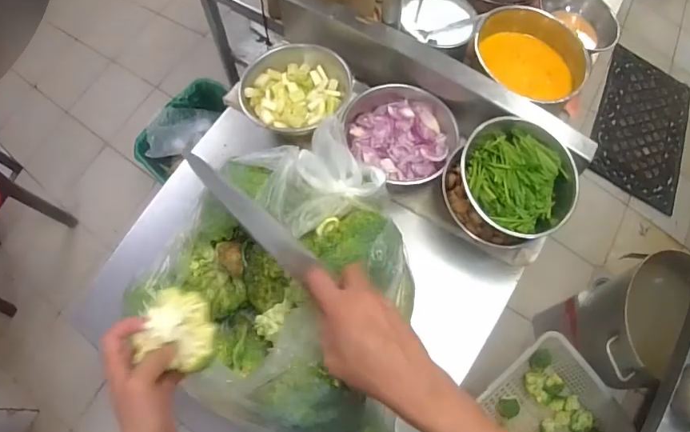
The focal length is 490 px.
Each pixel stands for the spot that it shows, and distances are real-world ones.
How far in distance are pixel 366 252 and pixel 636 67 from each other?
2147mm

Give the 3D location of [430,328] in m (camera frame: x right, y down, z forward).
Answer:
(0.123, 0.162, 0.694)

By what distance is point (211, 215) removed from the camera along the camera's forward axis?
0.605 meters

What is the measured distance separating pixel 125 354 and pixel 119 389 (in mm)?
43

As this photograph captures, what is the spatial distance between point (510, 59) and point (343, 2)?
310 mm

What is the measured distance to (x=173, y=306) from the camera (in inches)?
18.08

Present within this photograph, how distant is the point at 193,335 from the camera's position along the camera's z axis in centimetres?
45.1

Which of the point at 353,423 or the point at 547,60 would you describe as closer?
the point at 353,423

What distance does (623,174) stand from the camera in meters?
1.780

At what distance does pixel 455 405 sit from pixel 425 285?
1.105 ft

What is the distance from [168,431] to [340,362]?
17.4 cm

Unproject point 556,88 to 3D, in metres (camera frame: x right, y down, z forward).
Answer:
(0.359, -0.217, 0.760)

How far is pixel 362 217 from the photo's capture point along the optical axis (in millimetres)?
556

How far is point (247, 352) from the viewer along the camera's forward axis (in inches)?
22.28

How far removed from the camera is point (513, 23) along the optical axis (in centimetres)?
75.1

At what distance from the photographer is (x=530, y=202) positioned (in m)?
0.639

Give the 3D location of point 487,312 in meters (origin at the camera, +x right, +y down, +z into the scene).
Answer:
(0.211, 0.142, 0.698)

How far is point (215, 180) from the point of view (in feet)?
1.867

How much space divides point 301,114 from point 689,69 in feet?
7.644
